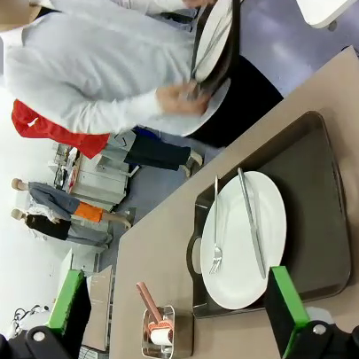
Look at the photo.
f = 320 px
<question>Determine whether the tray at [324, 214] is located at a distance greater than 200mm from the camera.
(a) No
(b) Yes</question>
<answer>b</answer>
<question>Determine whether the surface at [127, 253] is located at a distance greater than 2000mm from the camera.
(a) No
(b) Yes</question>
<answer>a</answer>
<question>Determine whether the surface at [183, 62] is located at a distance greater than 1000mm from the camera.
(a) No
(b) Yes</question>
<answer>a</answer>
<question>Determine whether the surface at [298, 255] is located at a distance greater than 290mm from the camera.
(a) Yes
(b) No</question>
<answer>a</answer>
